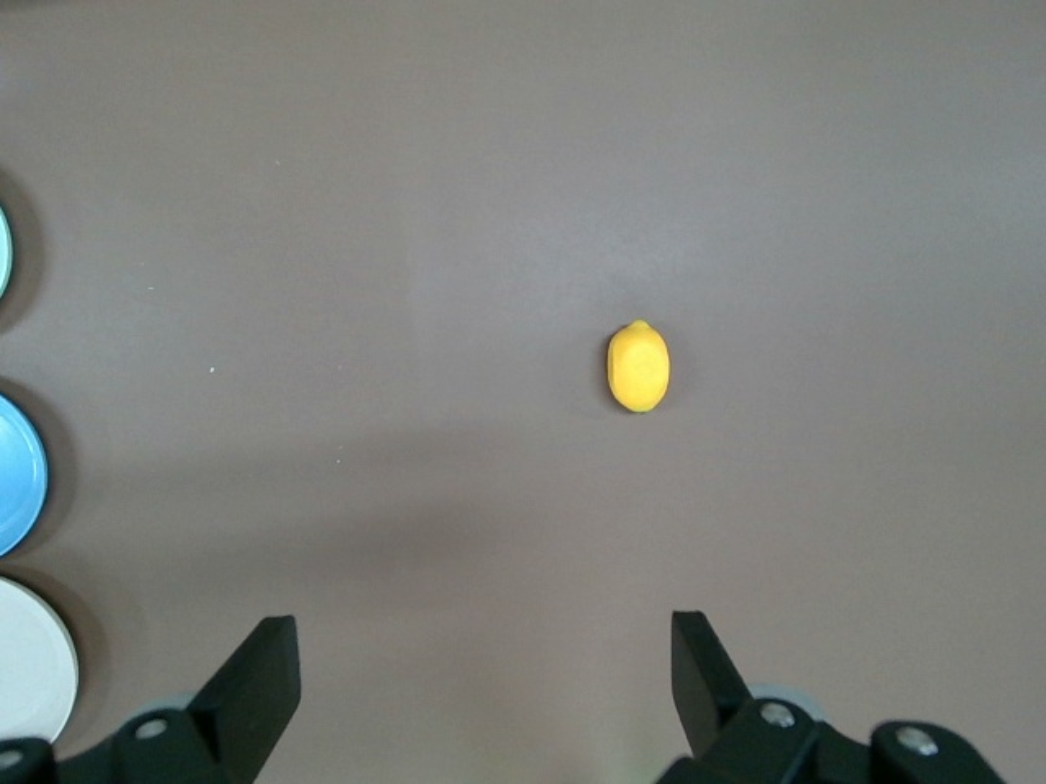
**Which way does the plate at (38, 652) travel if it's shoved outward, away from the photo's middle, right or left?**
left

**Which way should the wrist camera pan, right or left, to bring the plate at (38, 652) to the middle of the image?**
left

